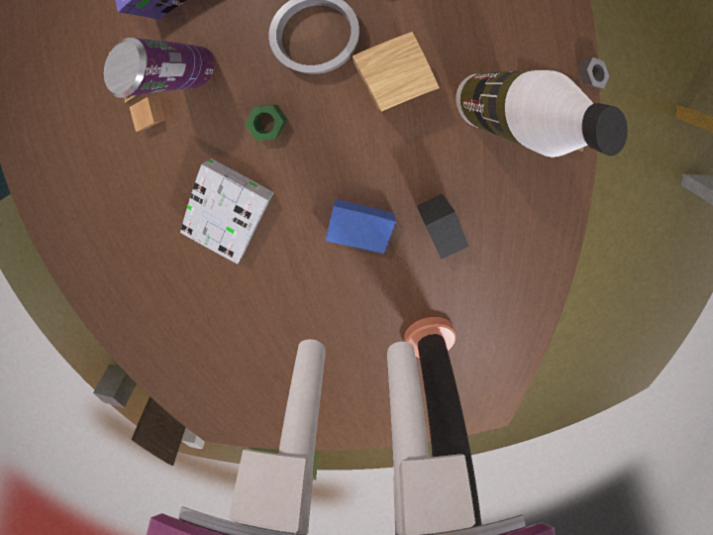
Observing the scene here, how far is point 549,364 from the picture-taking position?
1989 millimetres

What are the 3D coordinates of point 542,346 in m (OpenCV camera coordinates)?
(0.407, 0.172, 0.519)

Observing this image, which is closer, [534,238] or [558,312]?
[534,238]

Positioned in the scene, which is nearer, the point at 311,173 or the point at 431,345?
the point at 311,173

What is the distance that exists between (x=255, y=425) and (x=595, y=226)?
1915 millimetres

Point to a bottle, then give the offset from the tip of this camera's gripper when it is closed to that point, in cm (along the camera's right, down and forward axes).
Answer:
(541, 112), offset (12.0, -14.3, -0.4)

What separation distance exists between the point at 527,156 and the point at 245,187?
0.353 m

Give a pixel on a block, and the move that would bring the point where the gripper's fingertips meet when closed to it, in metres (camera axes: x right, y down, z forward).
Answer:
(360,226), offset (0.005, -0.091, 0.195)

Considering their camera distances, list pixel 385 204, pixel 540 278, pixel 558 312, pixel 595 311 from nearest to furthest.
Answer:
pixel 385 204, pixel 540 278, pixel 558 312, pixel 595 311

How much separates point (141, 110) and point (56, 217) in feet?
1.188

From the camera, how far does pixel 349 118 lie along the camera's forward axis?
28.9 cm

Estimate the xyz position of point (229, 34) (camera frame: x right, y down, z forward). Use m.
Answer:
(-0.143, -0.263, 0.224)

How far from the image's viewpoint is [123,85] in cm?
14.2

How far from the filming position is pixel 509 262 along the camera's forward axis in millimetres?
396

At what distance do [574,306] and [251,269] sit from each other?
6.898ft

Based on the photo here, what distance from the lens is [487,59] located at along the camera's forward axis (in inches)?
9.45

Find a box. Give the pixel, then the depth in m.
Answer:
[224,210], 0.322 m

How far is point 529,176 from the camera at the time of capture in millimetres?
319

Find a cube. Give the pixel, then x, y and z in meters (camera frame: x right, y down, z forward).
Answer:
[395, 71], at (0.035, -0.174, 0.212)

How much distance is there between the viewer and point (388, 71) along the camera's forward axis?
0.695 ft

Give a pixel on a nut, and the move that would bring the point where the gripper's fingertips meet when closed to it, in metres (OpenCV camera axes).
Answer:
[258,129], offset (-0.110, -0.198, 0.140)

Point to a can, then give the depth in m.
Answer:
[155,66], 0.151 m

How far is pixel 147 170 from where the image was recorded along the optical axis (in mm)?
312
